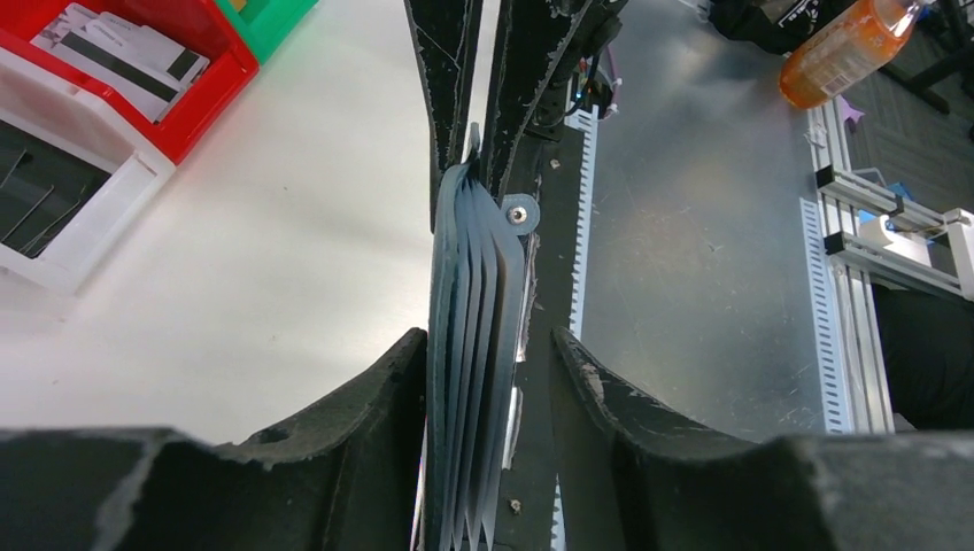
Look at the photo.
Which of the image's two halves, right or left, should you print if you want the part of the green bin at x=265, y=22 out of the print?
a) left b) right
b
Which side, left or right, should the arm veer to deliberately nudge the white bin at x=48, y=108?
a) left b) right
a
